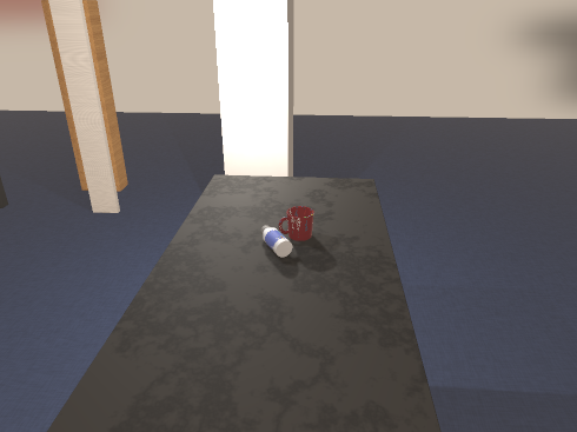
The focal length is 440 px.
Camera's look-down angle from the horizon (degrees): 26
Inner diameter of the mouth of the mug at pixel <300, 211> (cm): 7.0
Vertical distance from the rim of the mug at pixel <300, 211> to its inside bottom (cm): 6.8
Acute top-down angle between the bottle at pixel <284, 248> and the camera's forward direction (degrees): 27
